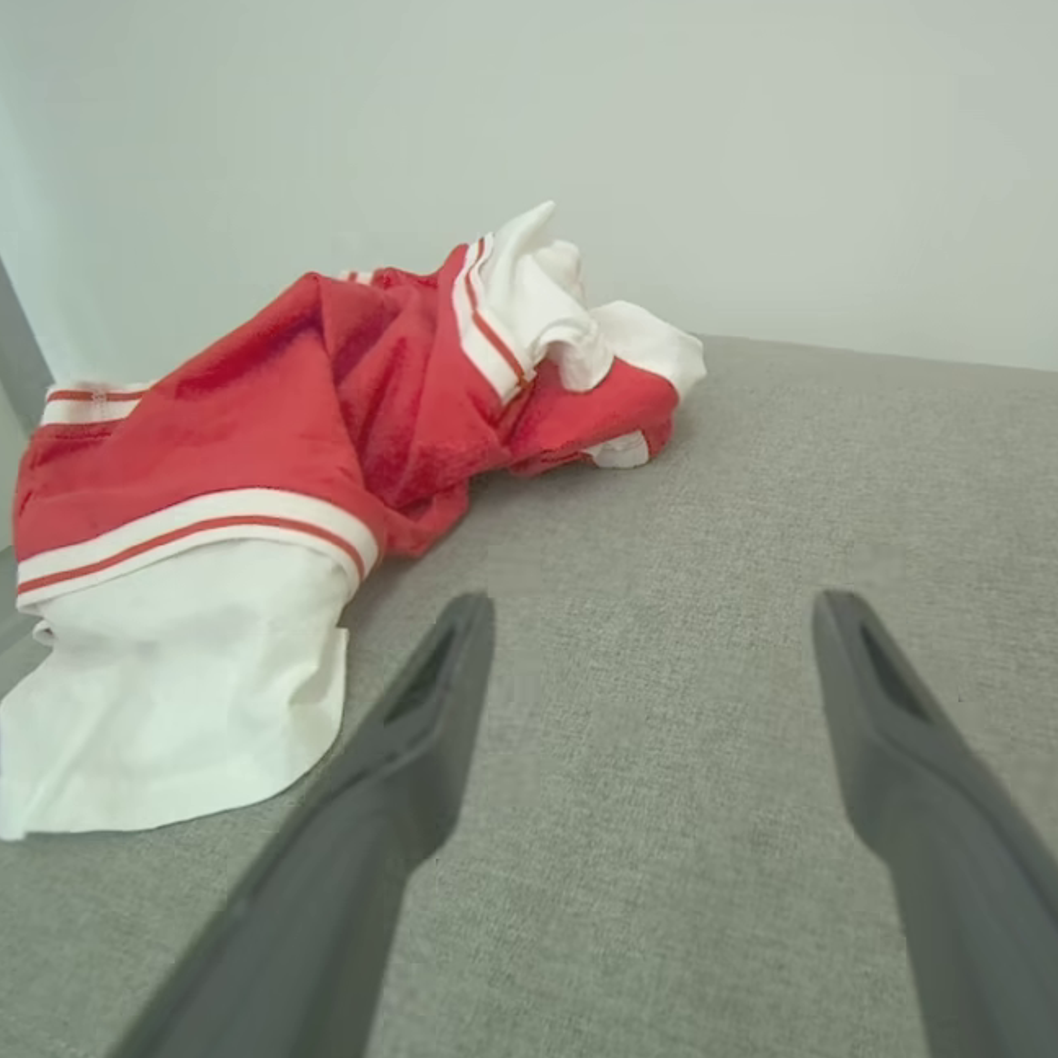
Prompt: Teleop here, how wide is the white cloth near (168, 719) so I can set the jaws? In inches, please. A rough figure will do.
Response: Maybe 4in.

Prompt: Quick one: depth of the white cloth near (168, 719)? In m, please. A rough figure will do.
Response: The white cloth near (168, 719) sits about 0.25m away.

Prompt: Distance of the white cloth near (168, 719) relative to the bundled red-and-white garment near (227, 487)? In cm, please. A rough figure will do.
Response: Around 8cm.

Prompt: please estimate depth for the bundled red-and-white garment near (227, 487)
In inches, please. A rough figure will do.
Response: 10in.

